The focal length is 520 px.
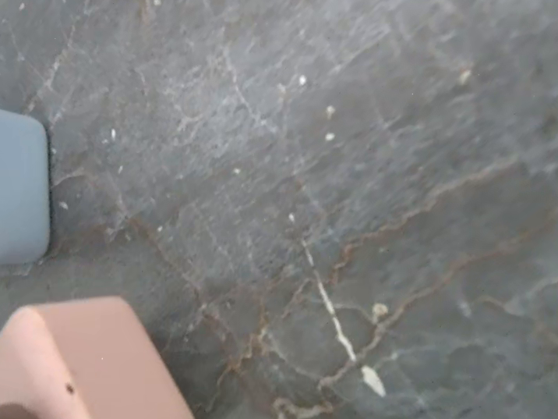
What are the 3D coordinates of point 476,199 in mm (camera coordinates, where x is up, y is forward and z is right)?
(2, 99, 36)

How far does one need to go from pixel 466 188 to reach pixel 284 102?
44 millimetres

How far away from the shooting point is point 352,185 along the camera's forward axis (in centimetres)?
11.1

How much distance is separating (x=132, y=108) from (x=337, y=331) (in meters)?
0.080

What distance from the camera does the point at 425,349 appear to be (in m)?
0.102

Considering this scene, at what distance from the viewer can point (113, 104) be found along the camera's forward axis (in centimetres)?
14.8

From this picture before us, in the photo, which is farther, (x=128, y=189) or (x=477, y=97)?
(x=128, y=189)

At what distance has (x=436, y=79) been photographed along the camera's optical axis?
0.103 meters

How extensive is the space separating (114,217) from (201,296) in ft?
0.120

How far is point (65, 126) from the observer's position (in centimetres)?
15.8

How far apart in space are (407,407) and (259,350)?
0.114 feet

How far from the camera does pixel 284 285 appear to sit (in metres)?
0.118

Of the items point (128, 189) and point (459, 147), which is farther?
point (128, 189)

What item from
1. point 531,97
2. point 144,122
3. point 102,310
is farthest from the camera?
point 144,122

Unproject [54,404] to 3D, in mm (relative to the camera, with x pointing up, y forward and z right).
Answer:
(-35, 99, -44)

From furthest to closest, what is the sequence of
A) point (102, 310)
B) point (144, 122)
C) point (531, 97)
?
point (144, 122), point (102, 310), point (531, 97)

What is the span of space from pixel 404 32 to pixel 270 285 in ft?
0.189

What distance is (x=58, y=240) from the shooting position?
158 mm

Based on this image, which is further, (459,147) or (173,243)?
(173,243)

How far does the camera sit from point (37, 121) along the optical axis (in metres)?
0.158

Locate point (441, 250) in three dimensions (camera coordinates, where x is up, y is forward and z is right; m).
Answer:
(-0.007, 0.101, 0.031)

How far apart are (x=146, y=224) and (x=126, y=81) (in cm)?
3.8

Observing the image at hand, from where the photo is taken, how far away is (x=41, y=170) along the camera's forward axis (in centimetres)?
15.6
